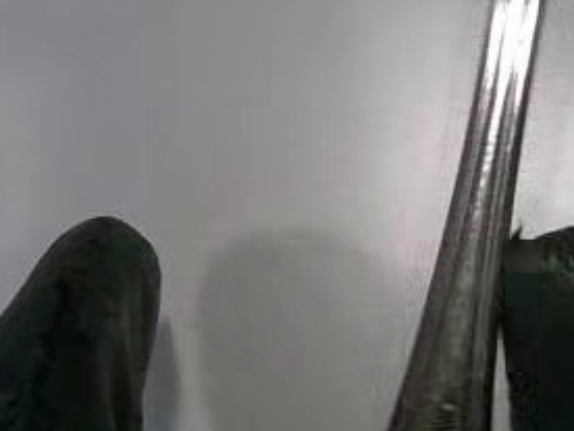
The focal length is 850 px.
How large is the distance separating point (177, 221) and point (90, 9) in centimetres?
4.0

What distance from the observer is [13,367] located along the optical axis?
72 mm

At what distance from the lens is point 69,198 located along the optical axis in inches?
4.69

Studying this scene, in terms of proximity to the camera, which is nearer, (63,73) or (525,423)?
(525,423)

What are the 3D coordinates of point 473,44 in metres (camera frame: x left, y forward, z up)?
(-0.026, 0.116, 0.024)

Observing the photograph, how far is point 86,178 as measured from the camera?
120 mm

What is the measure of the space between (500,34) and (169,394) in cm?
6.4

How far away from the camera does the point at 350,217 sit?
111 millimetres

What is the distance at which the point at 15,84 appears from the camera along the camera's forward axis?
12.9cm

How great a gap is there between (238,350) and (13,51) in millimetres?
62

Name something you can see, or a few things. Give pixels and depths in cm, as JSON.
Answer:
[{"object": "fork", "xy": [500, 105], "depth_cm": 10.9}]

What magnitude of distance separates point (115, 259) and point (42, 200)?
23 mm

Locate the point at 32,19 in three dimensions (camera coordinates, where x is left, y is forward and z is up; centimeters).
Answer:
(4.1, 13.3, 3.1)

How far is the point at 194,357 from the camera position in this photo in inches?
4.27

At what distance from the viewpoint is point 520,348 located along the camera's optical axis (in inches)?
3.67

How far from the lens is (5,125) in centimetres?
12.6
